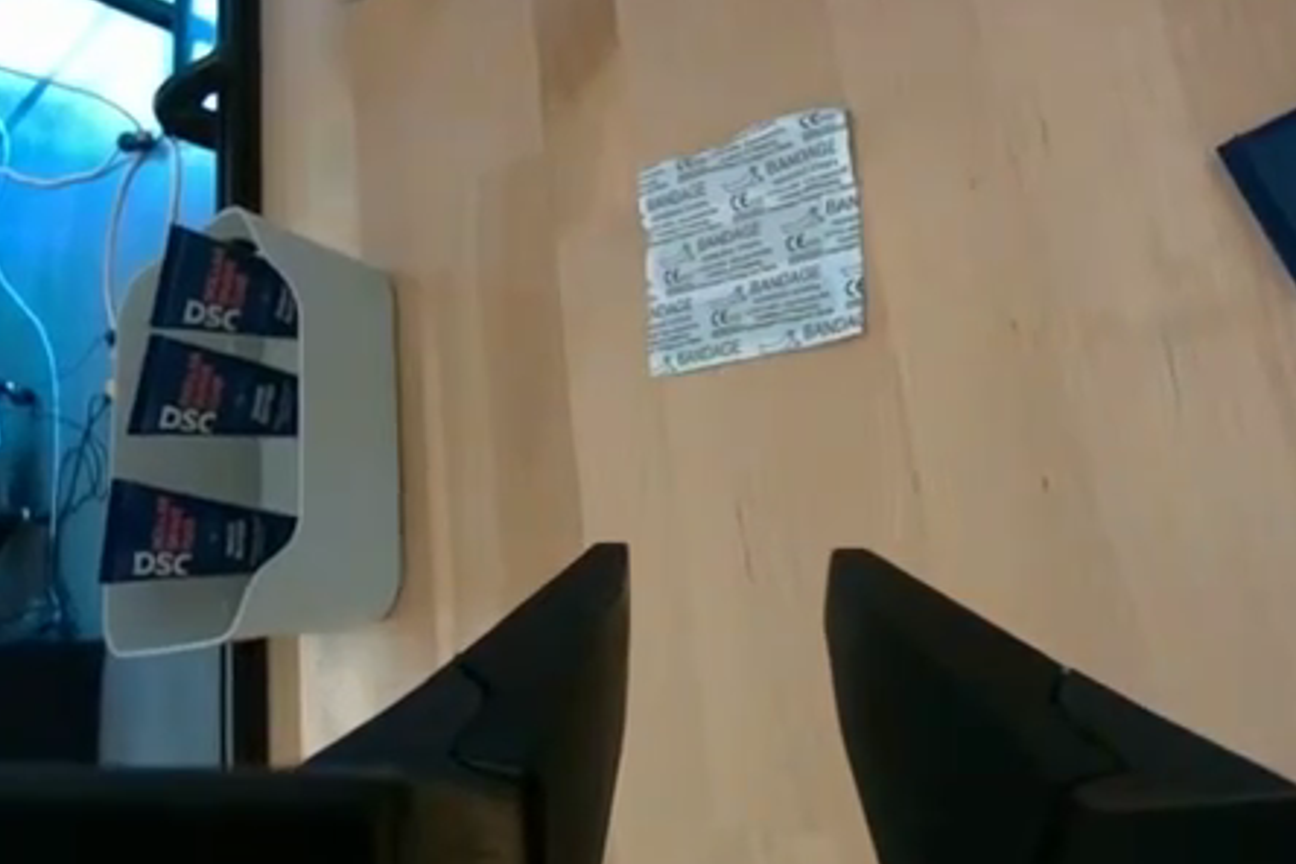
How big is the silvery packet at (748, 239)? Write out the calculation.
True size: about 8.2 cm
Edges: (736, 139), (763, 353)
Size in the image = sqrt((763 - 736)^2 + (353 - 139)^2) = 216 px
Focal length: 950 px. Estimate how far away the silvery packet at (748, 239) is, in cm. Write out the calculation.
Distance from the camera = focal length * true size / size in the image = 950 * 8.2 / 216 = 36.1 cm
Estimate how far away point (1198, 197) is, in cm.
24.9
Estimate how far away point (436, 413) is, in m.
0.444
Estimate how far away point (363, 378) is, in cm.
44.6
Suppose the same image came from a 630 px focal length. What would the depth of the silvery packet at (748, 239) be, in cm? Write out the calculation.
Distance from the camera = focal length * true size / size in the image = 630 * 8.2 / 216 = 23.9 cm
